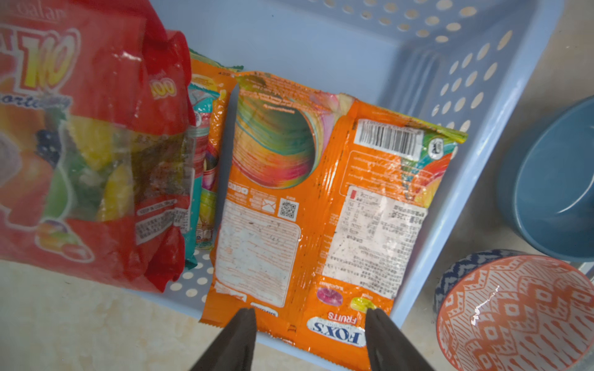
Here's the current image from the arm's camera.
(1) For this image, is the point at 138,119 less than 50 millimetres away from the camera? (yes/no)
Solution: No
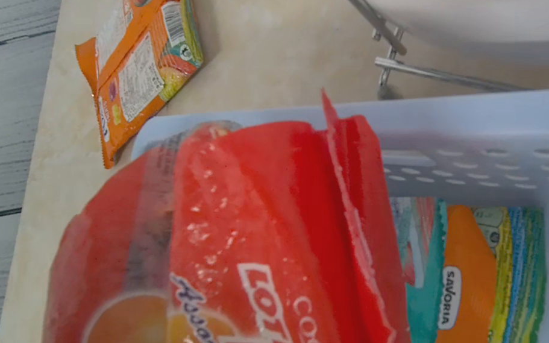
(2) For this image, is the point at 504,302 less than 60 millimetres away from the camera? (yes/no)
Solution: No
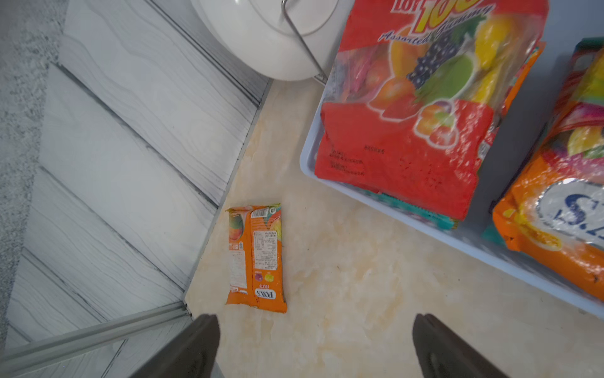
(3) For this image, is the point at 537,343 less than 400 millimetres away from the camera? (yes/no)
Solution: Yes
